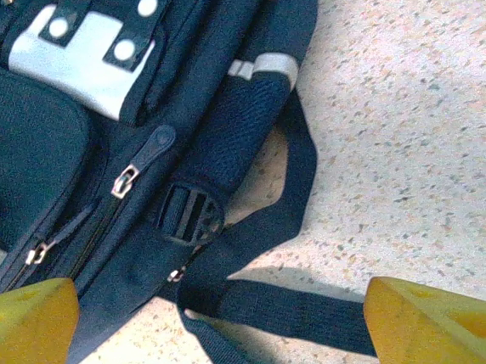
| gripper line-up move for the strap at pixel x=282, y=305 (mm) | 33 to the right / 67 down |
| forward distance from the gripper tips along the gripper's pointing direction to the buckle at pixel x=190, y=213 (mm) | 81 |
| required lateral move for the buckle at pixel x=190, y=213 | left |
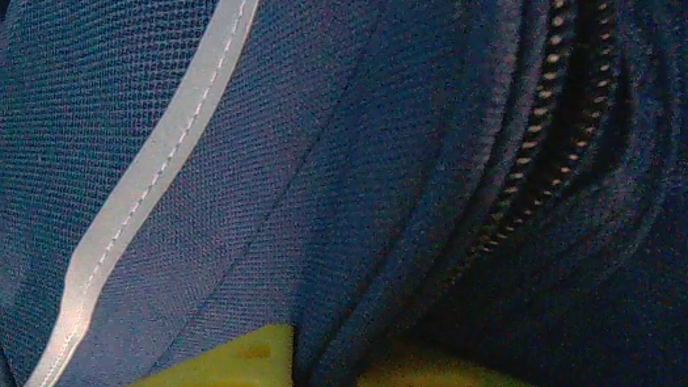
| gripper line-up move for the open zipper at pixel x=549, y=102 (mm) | 27 to the right / 51 up |
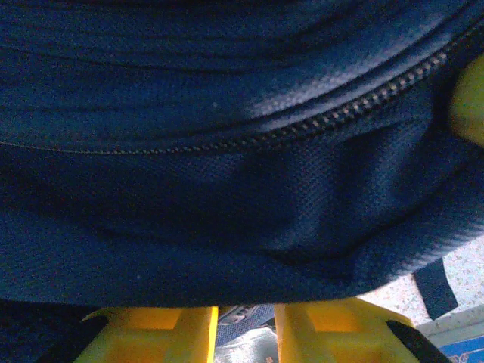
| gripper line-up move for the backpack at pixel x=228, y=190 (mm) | 4 to the left / 42 up |
